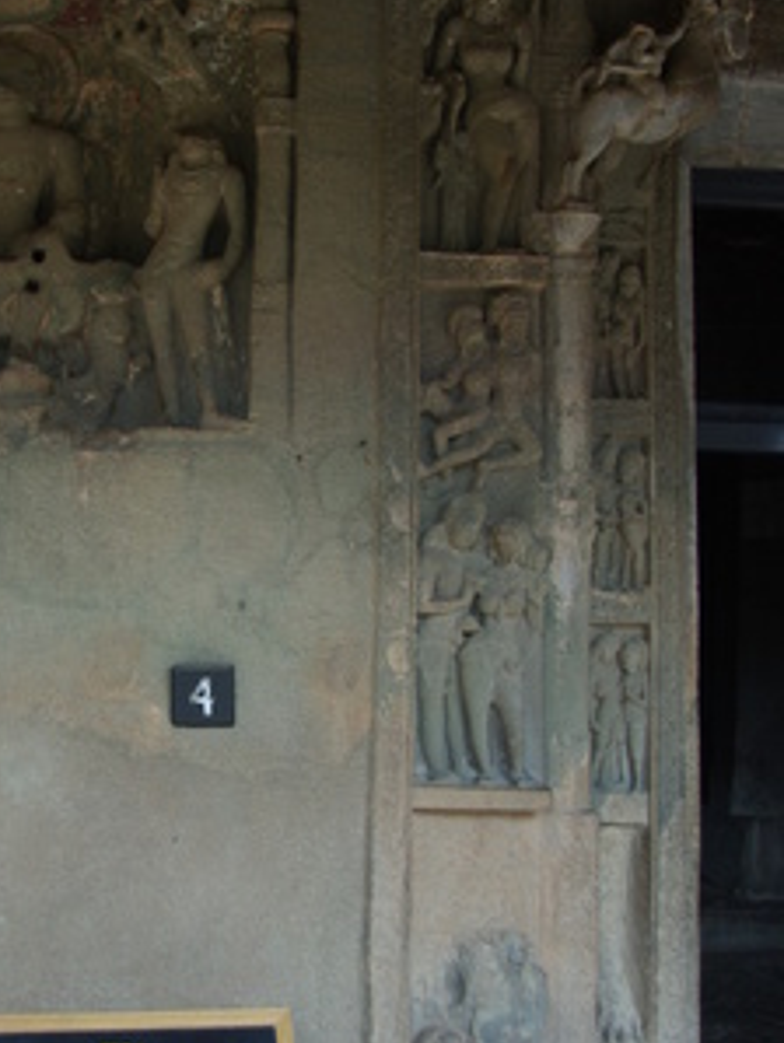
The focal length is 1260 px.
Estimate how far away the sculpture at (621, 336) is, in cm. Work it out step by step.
Opposite edges: (621, 256), (621, 399)
Real span: about 40.6 cm
Apparent span = 399 - 256 = 143 px
Distance from the camera = focal length * real span / apparent span = 1260 * 40.6 / 143 = 357.7 cm
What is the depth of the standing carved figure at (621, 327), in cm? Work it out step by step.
Opposite edges: (621, 256), (621, 399)
Real span: about 40.6 cm
Apparent span = 399 - 256 = 143 px
Distance from the camera = focal length * real span / apparent span = 1260 * 40.6 / 143 = 357.7 cm
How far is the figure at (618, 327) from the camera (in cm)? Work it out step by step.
Opposite edges: (621, 256), (621, 399)
Real span: about 40.6 cm
Apparent span = 399 - 256 = 143 px
Distance from the camera = focal length * real span / apparent span = 1260 * 40.6 / 143 = 357.7 cm
